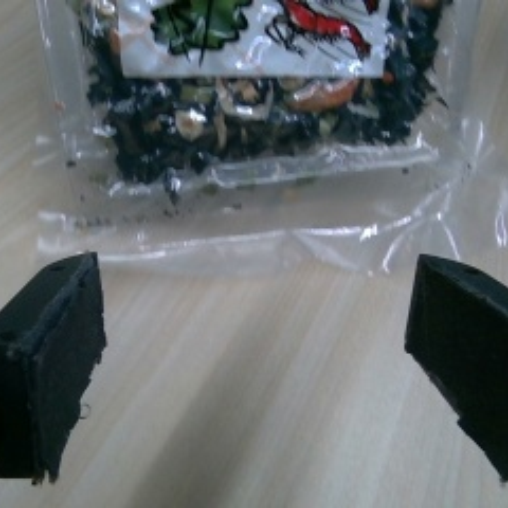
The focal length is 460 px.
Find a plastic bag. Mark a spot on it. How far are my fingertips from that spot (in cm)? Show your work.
Where the fingertips would meet: at (255, 284), depth ≈ 11.4 cm
Plastic bag: at (244, 172), depth ≈ 20.7 cm
Forward = object depth - fingertip depth = 20.7 - 11.4 = 9.3 cm
Right of the fingertips ≈ 0.3 cm
Down from the fingertips ≈ -4.4 cm
Straight-line distance = sqrt(forward^2 + right^2 + down^2) = sqrt(9.3^2 + 0.3^2 + (-4.4)^2) = 10.3 cm
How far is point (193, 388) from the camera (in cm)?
15.7
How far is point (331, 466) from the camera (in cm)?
14.9
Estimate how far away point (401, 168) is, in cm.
22.7
